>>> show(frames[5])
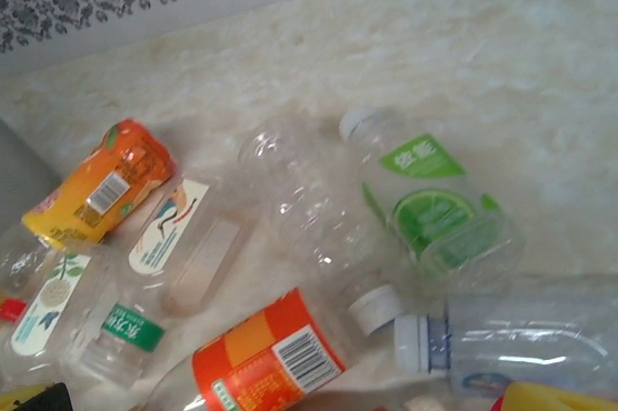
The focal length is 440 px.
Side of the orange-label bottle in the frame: left.
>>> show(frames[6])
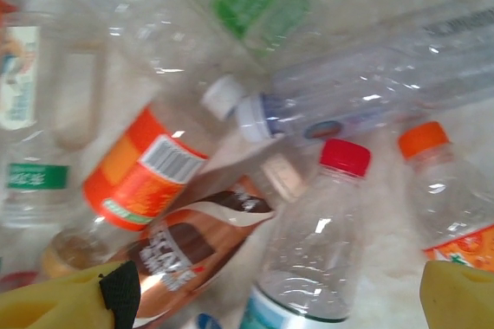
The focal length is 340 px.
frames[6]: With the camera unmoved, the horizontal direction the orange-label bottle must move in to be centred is right.
